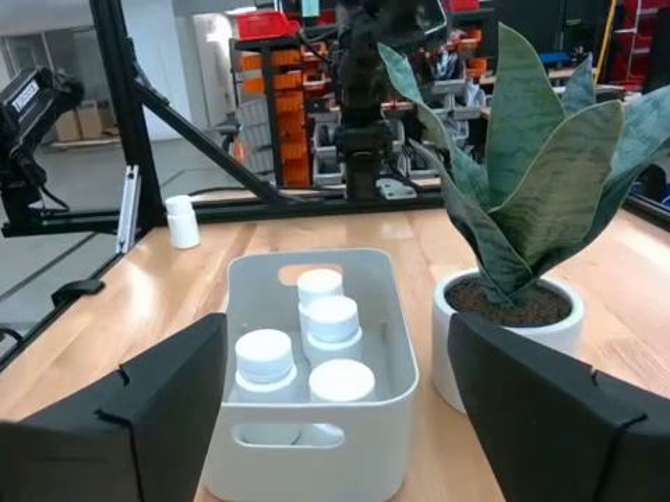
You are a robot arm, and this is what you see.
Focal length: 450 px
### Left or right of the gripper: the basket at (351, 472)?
I'm going with right.

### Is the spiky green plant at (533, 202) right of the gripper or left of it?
That's right.

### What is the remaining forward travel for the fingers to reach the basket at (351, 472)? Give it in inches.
It's 3.4 in.

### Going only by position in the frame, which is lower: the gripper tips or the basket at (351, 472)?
The basket at (351, 472) is lower in the frame.

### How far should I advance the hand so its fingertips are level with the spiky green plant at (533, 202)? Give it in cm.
About 13.0 cm along the axis.

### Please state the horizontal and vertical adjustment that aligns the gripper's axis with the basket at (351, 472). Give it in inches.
It's 0.8 in to the right and 5.4 in down.

